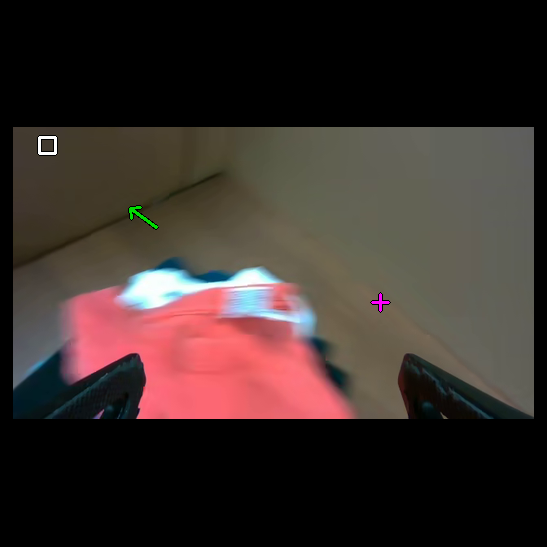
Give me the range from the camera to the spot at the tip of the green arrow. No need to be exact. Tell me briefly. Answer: It's roughly 45 cm from the lens.
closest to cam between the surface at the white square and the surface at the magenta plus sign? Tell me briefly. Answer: The surface at the white square is the nearer one.
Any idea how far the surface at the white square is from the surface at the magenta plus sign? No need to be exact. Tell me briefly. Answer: Roughly 57 cm.
